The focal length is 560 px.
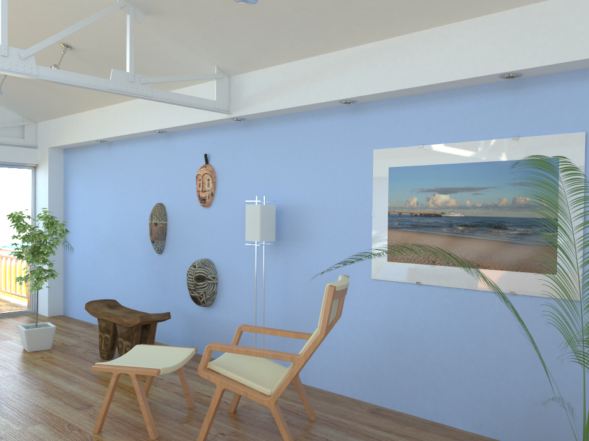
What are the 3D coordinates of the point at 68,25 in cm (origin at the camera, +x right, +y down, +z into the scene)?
(-189, -164, 476)

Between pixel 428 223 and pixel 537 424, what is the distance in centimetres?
138

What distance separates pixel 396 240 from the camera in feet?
12.9

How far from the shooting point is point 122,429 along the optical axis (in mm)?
3550

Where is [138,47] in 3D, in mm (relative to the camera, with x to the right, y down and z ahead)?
(-1322, -1467, 4793)

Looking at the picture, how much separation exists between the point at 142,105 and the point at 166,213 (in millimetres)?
1134

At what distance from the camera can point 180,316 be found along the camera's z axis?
5.70 m

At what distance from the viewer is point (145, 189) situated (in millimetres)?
6123

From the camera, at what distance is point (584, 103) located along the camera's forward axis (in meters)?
3.11

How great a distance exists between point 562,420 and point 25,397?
3.65m

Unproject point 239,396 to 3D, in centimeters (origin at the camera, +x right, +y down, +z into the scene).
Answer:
(-38, 122, 388)

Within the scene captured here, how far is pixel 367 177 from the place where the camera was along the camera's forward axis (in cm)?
411

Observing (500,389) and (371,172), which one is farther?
(371,172)

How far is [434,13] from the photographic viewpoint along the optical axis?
340cm

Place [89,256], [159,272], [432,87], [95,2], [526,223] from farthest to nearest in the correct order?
[89,256] → [159,272] → [95,2] → [432,87] → [526,223]

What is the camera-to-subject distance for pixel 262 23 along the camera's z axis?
13.0 feet

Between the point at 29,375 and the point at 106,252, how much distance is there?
7.19 feet

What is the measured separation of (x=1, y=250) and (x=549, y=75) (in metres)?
6.77

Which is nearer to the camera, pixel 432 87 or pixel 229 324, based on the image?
pixel 432 87

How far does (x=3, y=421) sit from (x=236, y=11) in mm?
3151

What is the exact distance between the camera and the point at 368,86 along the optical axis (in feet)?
12.7

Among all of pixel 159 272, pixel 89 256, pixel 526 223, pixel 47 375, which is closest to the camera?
pixel 526 223

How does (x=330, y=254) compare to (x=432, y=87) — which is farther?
(x=330, y=254)
